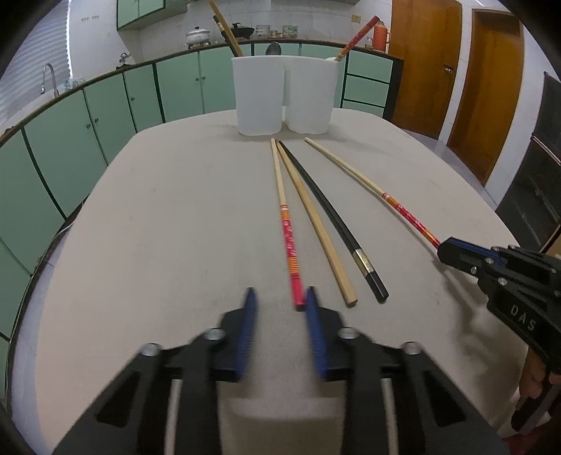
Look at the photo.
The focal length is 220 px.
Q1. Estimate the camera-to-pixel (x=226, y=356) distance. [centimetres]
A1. 7.0 cm

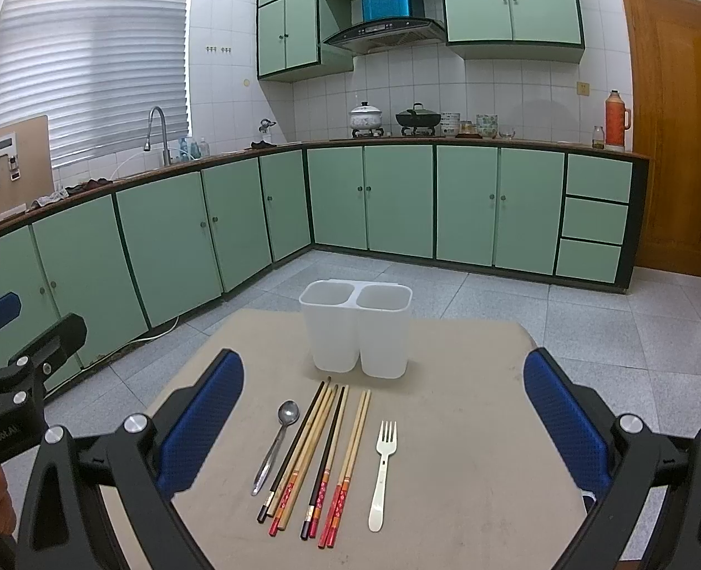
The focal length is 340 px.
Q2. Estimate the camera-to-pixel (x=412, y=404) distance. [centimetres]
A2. 43.4 cm

